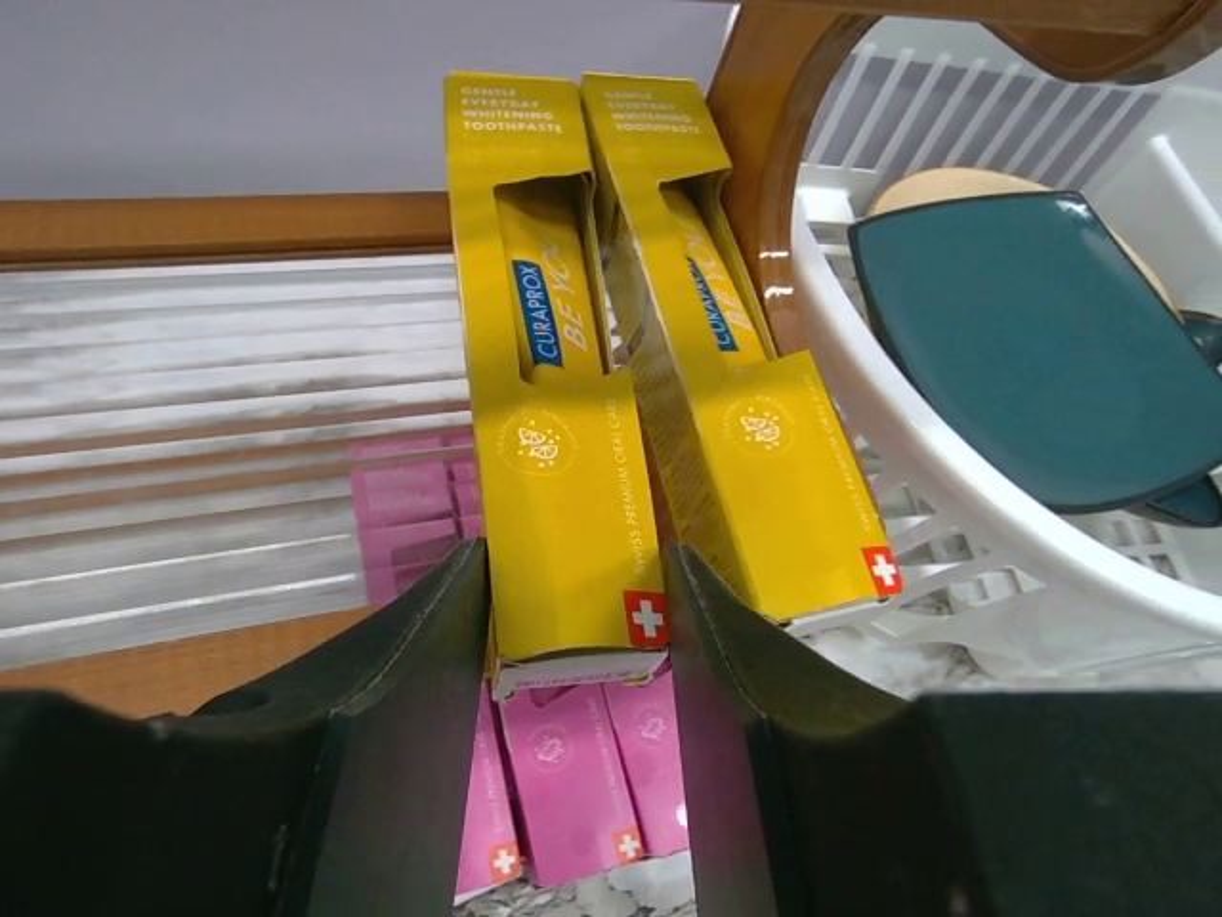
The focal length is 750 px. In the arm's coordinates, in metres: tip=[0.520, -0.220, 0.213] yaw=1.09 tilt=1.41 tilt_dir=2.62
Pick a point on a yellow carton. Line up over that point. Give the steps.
Yellow carton: pixel (579, 602)
Spot straight below the gripper: (584, 561)
Error right in the image: about -0.002 m
Error up in the image: about -0.011 m
Image right, in the arm's axes = (cos(yaw), sin(yaw)) = (cos(1.09), sin(1.09)) = (0.462, 0.887)
Image up, in the arm's axes = (-sin(yaw), cos(yaw)) = (-0.887, 0.462)
Move = error right * image right + error up * image up = -0.002 * (0.462, 0.887) + (-0.011) * (-0.887, 0.462) = (0.009, -0.007) m
Goal = tip + move = (0.520, -0.220) + (0.009, -0.007) = (0.529, -0.227) m
Distance to move = sqrt(0.009^2 + (-0.007)^2) = 0.011 m
Lined up to begin with (within 0.02 m)? 0.011 < 0.02, so yes
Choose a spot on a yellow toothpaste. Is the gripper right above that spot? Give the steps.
Yellow toothpaste: pixel (554, 316)
Spot straight below the gripper: (584, 561)
Error right in the image: about -0.009 m
Error up in the image: about 0.057 m
Image right, in the arm's axes = (cos(yaw), sin(yaw)) = (cos(1.09), sin(1.09)) = (0.462, 0.887)
Image up, in the arm's axes = (-sin(yaw), cos(yaw)) = (-0.887, 0.462)
Move = error right * image right + error up * image up = -0.009 * (0.462, 0.887) + 0.057 * (-0.887, 0.462) = (-0.055, 0.018) m
Goal = tip + move = (0.520, -0.220) + (-0.055, 0.018) = (0.465, -0.202) m
Distance to move = sqrt((-0.055)^2 + 0.018^2) = 0.058 m
Lined up (within 0.02 m)? 0.058 >= 0.02, so no
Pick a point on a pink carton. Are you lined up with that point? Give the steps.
Pink carton: pixel (579, 816)
Spot straight below the gripper: (584, 561)
Error right in the image: about 0.026 m
Error up in the image: about -0.034 m
Image right, in the arm's axes = (cos(yaw), sin(yaw)) = (cos(1.09), sin(1.09)) = (0.462, 0.887)
Image up, in the arm's axes = (-sin(yaw), cos(yaw)) = (-0.887, 0.462)
Move = error right * image right + error up * image up = 0.026 * (0.462, 0.887) + (-0.034) * (-0.887, 0.462) = (0.042, 0.007) m
Goal = tip + move = (0.520, -0.220) + (0.042, 0.007) = (0.562, -0.213) m
Distance to move = sqrt(0.042^2 + 0.007^2) = 0.043 m
Lined up (within 0.02 m)? 0.043 >= 0.02, so no
